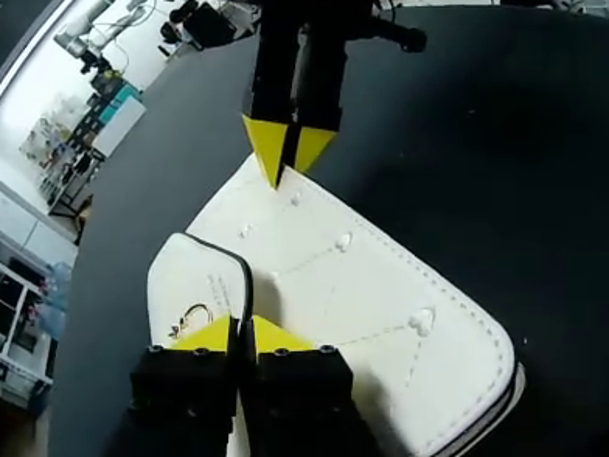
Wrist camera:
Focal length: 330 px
### how far the point at (483, 52) from the point at (426, 14)
Options: 0.11 m | 0.02 m | 0.03 m | 0.06 m
0.11 m

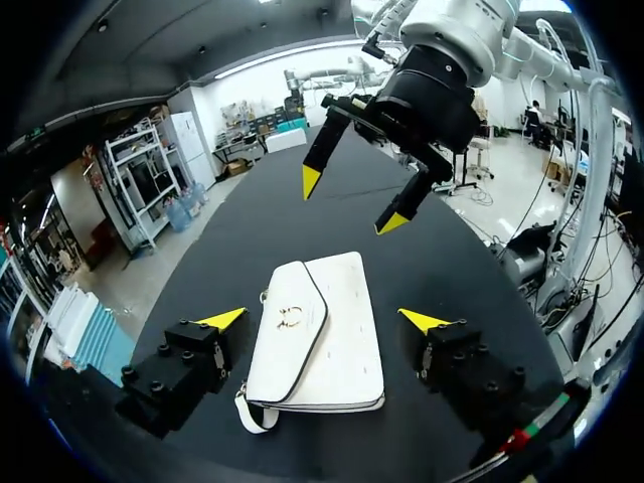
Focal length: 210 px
### how far the point at (176, 251) from the point at (455, 278)
Options: 1.50 m | 2.97 m
2.97 m

